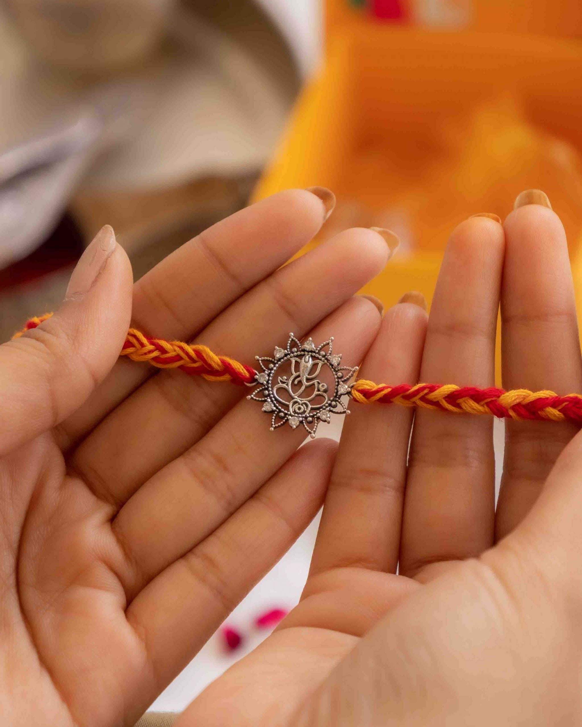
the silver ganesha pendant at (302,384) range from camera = 9.0 inches
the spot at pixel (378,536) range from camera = 8.3 inches
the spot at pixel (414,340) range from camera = 8.8 inches
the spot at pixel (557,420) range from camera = 8.2 inches
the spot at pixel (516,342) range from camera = 8.4 inches
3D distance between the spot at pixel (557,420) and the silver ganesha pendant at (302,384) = 2.1 inches
